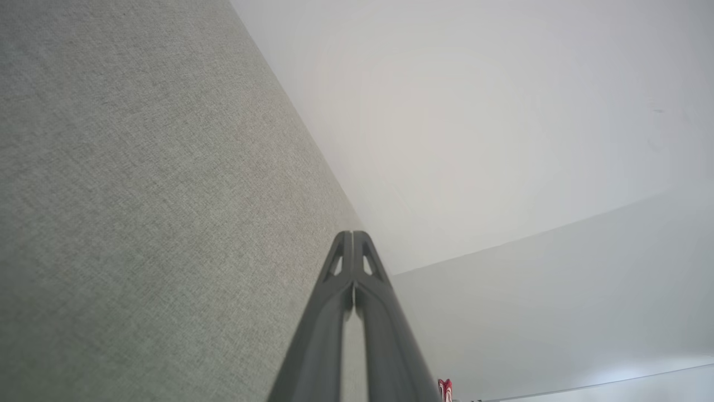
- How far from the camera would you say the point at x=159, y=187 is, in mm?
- 171 mm
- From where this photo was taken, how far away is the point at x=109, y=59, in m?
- 0.171 m
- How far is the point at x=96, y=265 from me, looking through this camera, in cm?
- 13.1 cm
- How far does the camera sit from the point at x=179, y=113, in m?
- 0.207 m
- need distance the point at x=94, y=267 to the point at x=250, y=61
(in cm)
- 30.6 cm
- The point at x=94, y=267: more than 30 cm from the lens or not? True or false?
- false
